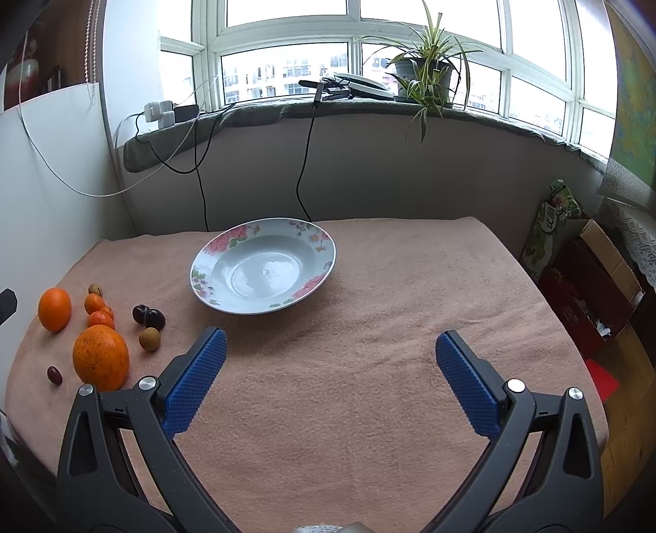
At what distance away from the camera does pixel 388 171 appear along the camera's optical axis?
504 millimetres

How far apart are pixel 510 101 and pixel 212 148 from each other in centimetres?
166.4

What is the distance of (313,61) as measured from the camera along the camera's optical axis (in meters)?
0.949

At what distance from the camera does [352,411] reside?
0.170m

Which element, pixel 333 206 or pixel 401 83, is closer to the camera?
pixel 401 83

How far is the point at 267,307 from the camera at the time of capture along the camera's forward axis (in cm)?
23.5

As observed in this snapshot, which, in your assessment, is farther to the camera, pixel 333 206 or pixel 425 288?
pixel 333 206

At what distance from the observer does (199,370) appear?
0.079 m

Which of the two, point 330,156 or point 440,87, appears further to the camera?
point 330,156

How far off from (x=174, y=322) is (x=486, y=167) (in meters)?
0.682

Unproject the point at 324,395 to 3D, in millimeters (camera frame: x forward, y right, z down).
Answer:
(183, -4, 111)

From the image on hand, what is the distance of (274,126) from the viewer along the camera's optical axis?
1.440 feet

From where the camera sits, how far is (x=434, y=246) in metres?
0.348

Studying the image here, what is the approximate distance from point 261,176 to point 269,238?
0.684 ft

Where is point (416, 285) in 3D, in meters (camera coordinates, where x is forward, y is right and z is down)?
(0.287, 0.103, 0.032)

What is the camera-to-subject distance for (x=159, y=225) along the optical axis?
0.546 metres

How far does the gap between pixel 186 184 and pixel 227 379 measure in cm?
46.4
